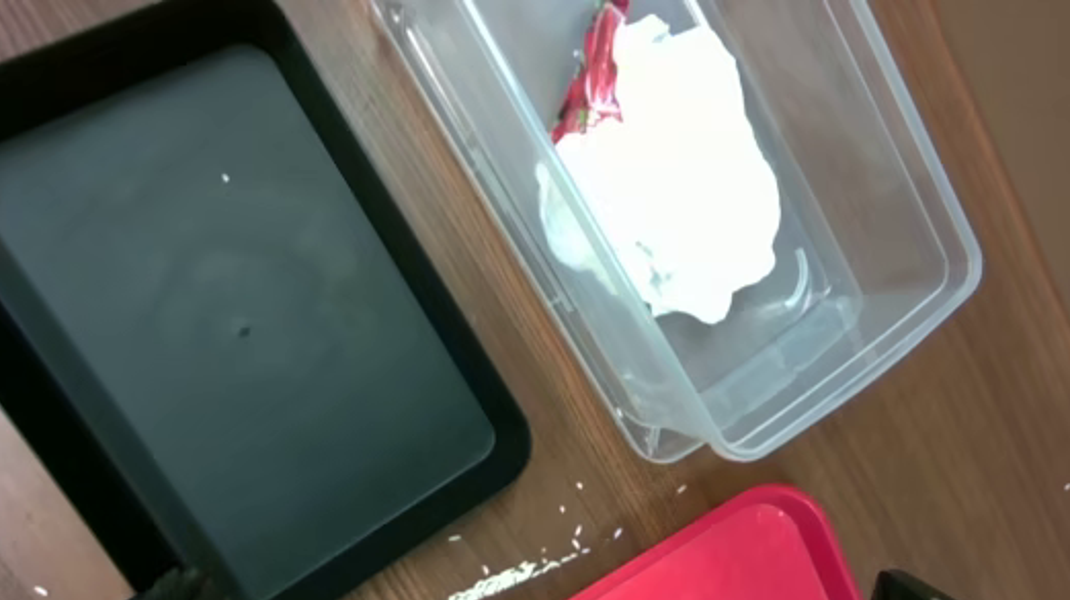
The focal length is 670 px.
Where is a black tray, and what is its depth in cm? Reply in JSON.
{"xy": [158, 252], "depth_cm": 32.1}
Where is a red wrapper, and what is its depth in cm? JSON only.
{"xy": [591, 105], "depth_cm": 36.1}
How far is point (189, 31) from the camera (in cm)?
31.2
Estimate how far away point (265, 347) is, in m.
0.34
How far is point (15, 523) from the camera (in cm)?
30.5
